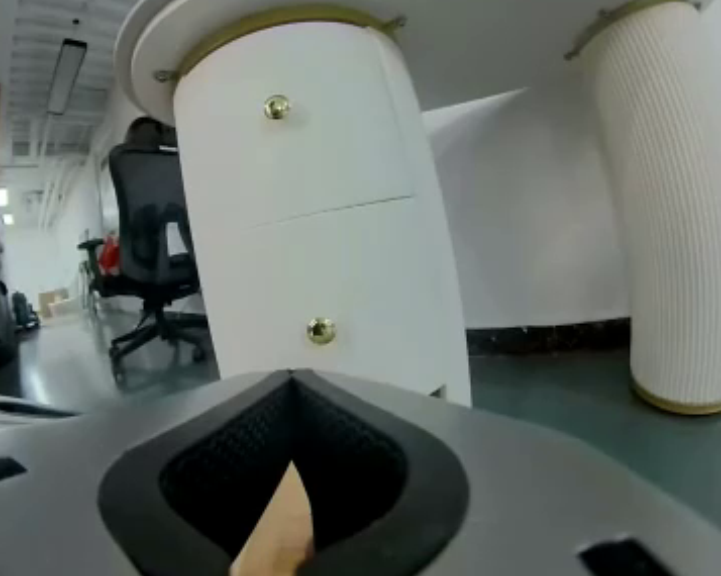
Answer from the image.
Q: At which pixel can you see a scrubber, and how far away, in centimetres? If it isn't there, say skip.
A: skip
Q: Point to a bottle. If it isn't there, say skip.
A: skip
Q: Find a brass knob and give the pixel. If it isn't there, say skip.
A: x=318, y=332
